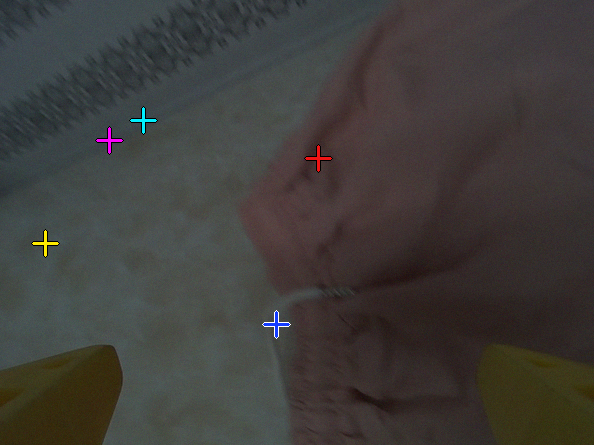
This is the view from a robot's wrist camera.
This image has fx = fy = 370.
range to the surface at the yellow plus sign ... 499 millimeters
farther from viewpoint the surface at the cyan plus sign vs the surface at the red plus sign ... the surface at the cyan plus sign
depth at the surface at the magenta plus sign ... 585 millimeters
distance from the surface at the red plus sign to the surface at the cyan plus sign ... 461 millimeters
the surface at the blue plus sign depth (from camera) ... 283 millimeters
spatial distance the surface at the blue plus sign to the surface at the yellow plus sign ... 399 millimeters
